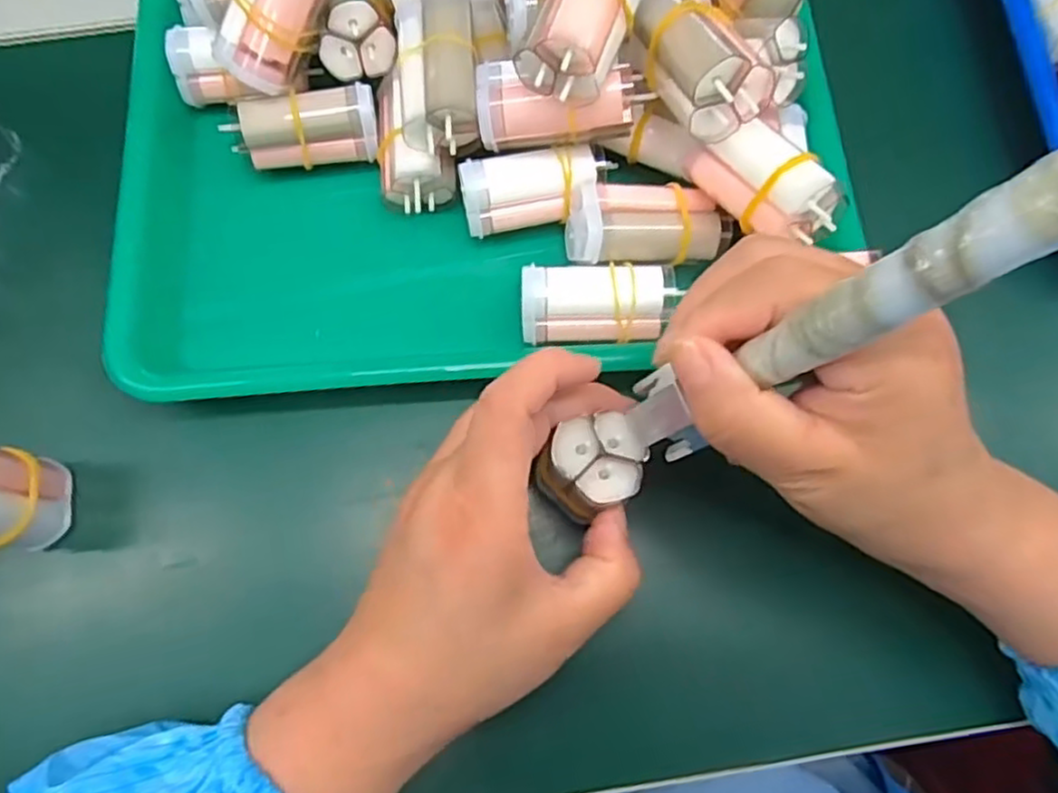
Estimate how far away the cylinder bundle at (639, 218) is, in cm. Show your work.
Edge pixels: (565, 223), (733, 224)
Real size ≈ 7.4 cm
Size in the image = √((733 - 565)² + (224 - 223)²) = 168 px
Focal length ≈ 710 px
Distance from the camera = focal length × real size / size in the image = 710 × 7.4 / 168 = 31.3 cm
